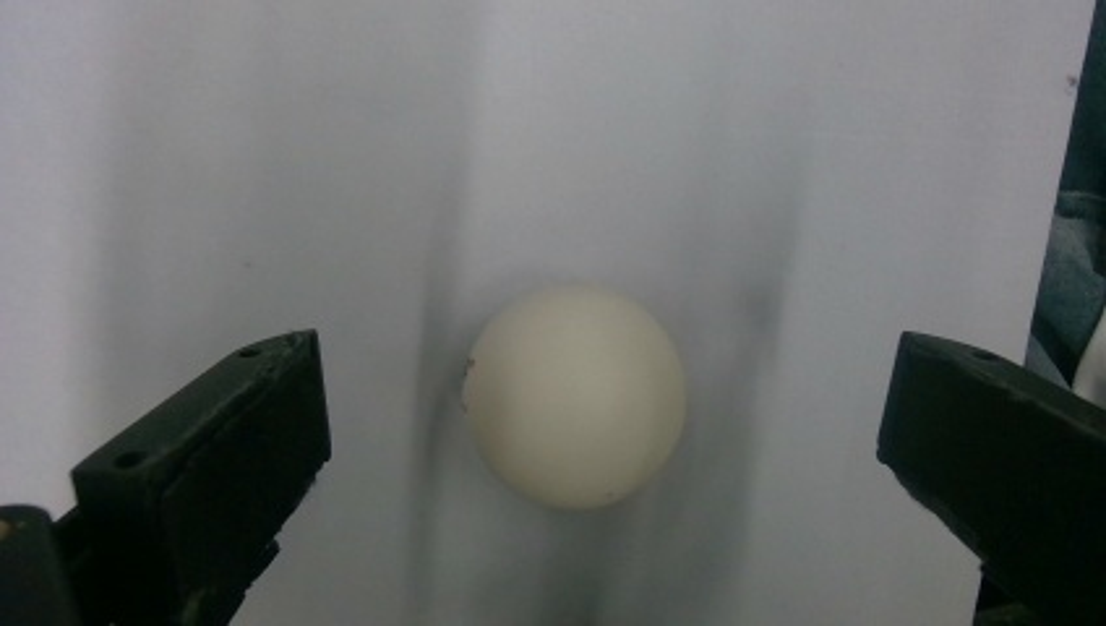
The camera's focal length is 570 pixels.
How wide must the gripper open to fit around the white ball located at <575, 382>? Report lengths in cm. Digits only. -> 3.8
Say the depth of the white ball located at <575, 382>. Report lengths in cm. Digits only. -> 9.1
